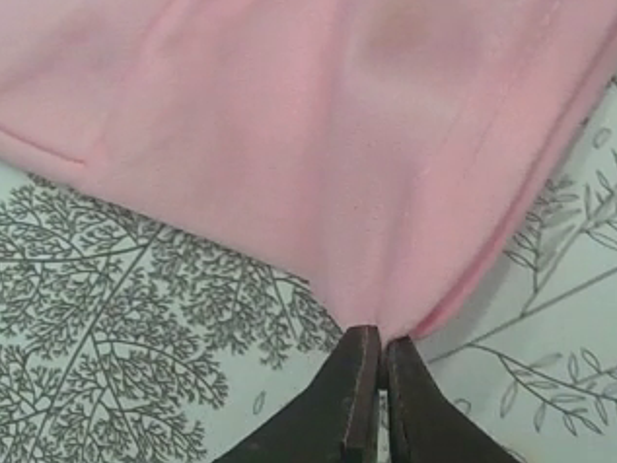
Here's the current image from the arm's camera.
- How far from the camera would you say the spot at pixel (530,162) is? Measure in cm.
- around 15.5 centimetres
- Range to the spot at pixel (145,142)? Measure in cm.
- around 19.0 centimetres
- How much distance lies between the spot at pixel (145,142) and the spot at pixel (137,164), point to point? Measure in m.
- around 0.006 metres
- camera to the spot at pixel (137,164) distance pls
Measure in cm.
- around 19.1 centimetres
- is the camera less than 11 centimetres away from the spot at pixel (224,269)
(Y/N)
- N
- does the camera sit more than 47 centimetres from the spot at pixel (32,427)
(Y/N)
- N
